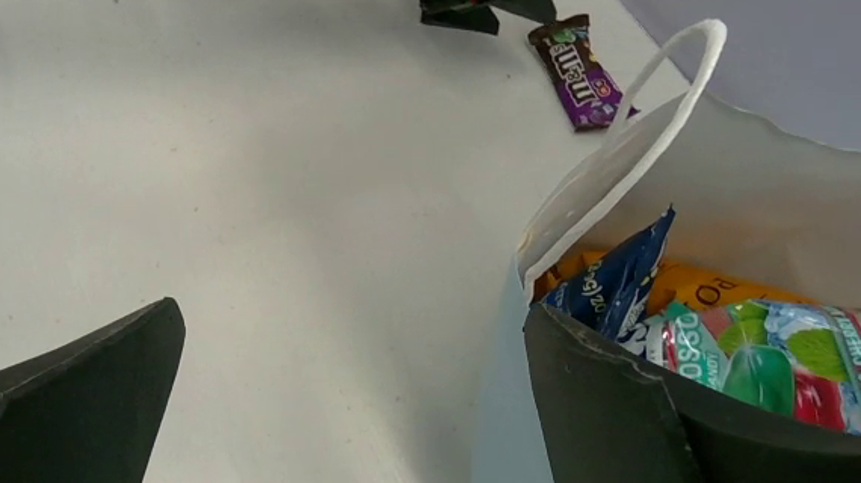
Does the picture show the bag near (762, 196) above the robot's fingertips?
Yes.
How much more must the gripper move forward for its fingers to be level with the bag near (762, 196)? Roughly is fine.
About 13cm.
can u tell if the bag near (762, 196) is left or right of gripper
Right.
